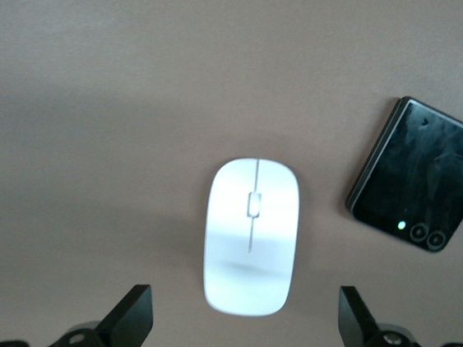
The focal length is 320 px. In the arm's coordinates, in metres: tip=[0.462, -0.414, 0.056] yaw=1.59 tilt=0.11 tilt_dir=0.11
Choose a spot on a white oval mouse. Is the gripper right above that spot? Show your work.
White oval mouse: at (251, 237)
Where the gripper would land: (249, 270)
Offset right in the image ≈ 0.001 m
Offset up in the image ≈ 0.024 m
Image right, in the arm's axes = (cos(yaw), sin(yaw)) = (cos(1.59), sin(1.59)) = (-0.019, 1.000)
Image up, in the arm's axes = (-sin(yaw), cos(yaw)) = (-1.000, -0.019)
Move = offset right × image right + offset up × image up = 0.001 × (-0.019, 1.000) + 0.024 × (-1.000, -0.019) = (-0.024, 0.001) m
Goal = tip + move = (0.462, -0.414) + (-0.024, 0.001) = (0.438, -0.413) m
Length of the move = √((-0.024)² + 0.001²) = 0.024 m
Lined up (within 0.02 m)? 0.024 ≥ 0.02, so no
